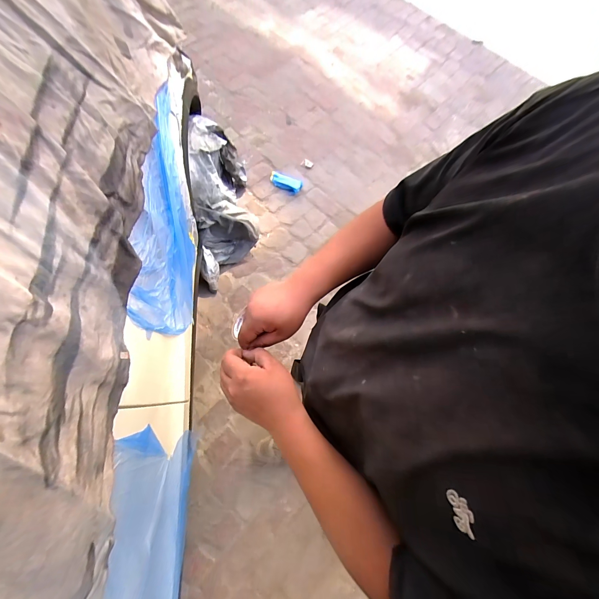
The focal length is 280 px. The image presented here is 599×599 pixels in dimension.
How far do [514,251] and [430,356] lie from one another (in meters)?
0.098

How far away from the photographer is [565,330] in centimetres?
16.2

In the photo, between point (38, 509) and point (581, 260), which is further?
point (38, 509)

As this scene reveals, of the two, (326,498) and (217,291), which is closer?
(326,498)

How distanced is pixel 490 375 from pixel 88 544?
0.681m

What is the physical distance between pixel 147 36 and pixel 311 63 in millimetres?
1743

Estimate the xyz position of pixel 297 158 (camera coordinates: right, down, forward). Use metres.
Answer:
(-0.016, -0.894, 1.798)

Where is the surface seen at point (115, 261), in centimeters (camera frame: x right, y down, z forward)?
(-39.4, -8.2, 60.9)

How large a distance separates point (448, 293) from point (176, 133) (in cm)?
97.1

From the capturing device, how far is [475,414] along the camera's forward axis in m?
0.194

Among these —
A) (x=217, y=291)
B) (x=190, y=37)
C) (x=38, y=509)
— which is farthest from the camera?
(x=190, y=37)

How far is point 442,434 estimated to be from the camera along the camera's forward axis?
0.209m

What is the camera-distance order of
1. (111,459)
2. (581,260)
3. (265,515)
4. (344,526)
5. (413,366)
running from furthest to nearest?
(265,515)
(111,459)
(344,526)
(413,366)
(581,260)

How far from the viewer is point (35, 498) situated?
0.419 meters

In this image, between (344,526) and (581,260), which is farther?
(344,526)

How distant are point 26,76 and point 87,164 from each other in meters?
0.143

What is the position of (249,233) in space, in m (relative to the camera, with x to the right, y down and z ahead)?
(-0.254, -0.338, 1.454)

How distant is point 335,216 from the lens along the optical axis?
5.699ft

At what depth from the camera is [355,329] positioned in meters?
0.341

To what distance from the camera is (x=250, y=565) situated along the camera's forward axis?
117.3 centimetres

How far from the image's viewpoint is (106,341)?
0.568 m

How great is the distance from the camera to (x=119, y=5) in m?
0.696

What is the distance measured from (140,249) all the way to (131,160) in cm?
21.1
